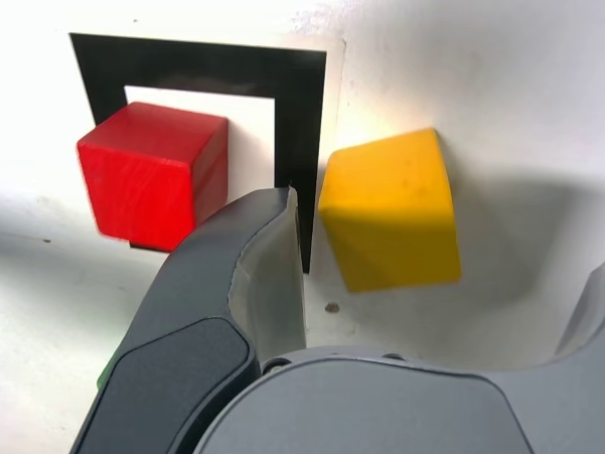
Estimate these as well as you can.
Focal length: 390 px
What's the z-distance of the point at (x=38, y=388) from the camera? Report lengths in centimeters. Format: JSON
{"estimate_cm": 33.5}
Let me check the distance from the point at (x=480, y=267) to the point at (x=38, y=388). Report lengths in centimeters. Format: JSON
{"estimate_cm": 37.0}
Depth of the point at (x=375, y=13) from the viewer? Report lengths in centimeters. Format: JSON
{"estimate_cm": 12.6}
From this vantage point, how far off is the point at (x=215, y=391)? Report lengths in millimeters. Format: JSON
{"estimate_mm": 63}
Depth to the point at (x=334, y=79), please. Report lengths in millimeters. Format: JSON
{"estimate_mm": 140}
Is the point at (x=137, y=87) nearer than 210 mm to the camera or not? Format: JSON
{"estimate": true}
